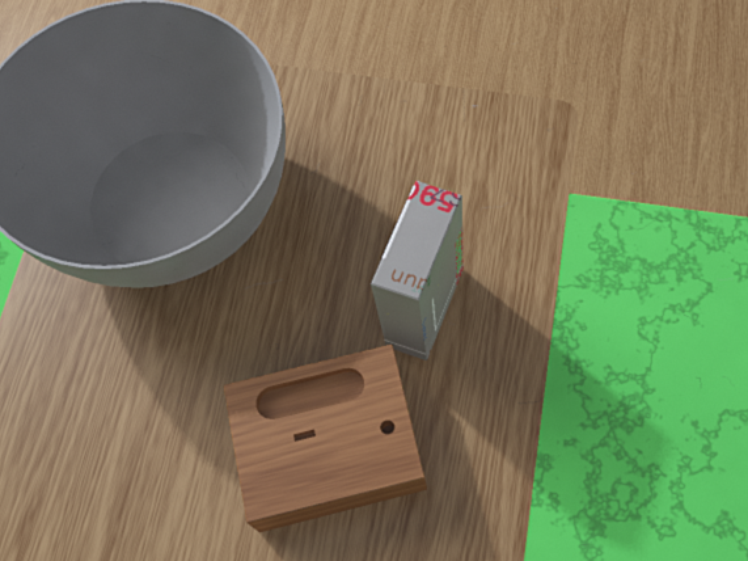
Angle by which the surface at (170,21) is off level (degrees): 83
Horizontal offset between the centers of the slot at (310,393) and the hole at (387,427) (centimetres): 4.7
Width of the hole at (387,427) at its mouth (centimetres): 0.8
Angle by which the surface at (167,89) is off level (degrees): 58
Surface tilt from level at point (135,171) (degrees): 0
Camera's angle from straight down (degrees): 24
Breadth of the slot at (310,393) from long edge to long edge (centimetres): 1.9
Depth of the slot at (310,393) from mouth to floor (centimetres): 0.7
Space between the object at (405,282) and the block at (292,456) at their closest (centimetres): 0.7
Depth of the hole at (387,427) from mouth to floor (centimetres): 1.1
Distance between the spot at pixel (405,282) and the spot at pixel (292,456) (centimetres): 11.4
